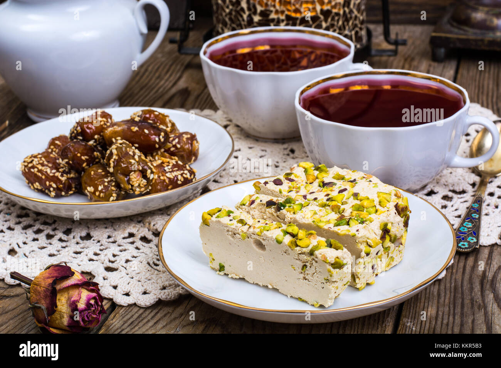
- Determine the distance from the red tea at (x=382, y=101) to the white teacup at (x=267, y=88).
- approximately 8 cm
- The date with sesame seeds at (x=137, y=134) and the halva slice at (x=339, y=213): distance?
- approximately 15 cm
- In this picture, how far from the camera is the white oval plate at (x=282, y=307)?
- approximately 41 cm
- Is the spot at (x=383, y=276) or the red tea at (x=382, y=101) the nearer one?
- the spot at (x=383, y=276)
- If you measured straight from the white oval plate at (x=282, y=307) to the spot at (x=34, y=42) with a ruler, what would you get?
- approximately 30 cm
